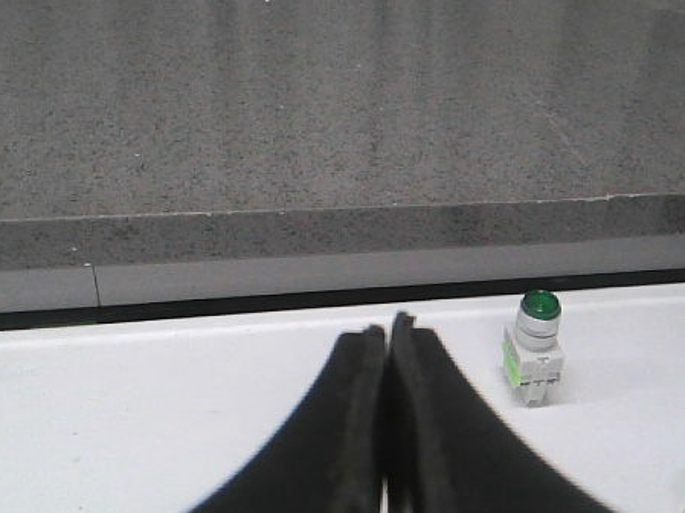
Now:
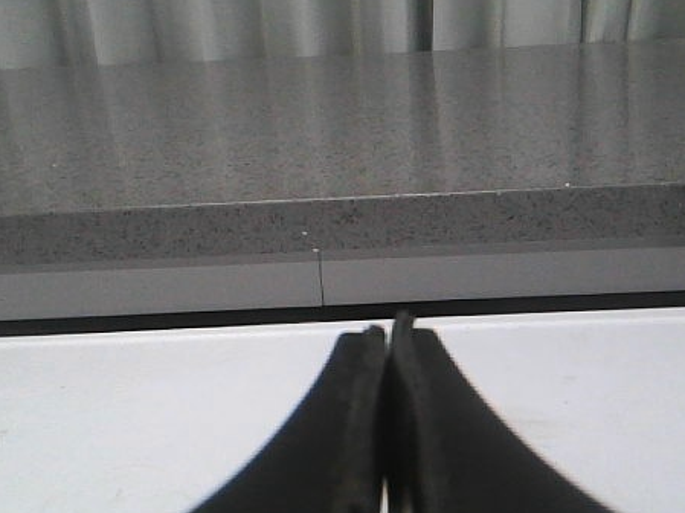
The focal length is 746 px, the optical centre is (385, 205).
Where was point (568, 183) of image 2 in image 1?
[349, 201]
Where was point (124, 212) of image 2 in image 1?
out of view
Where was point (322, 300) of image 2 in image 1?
[98, 301]
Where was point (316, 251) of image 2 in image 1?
[88, 265]
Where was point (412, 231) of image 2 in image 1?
[192, 246]
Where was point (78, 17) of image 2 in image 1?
out of view
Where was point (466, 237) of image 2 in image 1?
[247, 250]
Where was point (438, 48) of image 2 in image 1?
out of view
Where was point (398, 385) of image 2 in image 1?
on the gripper
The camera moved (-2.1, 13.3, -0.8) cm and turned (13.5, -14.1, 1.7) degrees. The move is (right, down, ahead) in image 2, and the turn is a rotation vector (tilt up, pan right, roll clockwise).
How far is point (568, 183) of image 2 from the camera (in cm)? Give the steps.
Match in image 1: (349, 201)
Lens distortion: small
Corrected for the turn = (349, 201) rotated by (-13.5, 14.1, -1.7) degrees = (540, 381)
Shift in y = 381 − 183 = 198 px
Pixels from centre = 381 − 205 = 176 px
Depth = (focal length × move down − pixels from centre × move ahead) / shift = (746 × 13.3 − 176 × (-0.8)) / 198 = (9921.8 − (-140.8)) / 198 = 10062.6 / 198 = 50.8 cm
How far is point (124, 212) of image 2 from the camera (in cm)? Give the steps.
Match in image 1: out of view, so can't triangulate
Depth by eye ≈ 51.1 cm
